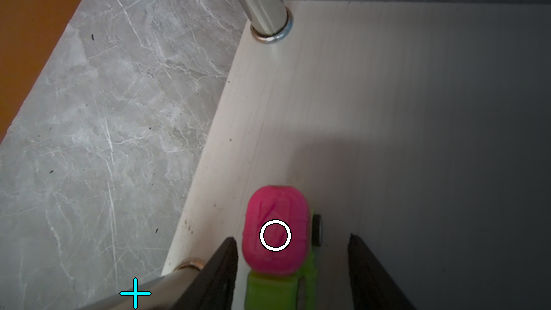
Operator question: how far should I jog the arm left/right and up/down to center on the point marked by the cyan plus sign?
2.4 inches left, 0.0 inches down
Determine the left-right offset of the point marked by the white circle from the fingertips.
0.3 inches left
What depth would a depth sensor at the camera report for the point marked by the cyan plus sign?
3.2 inches
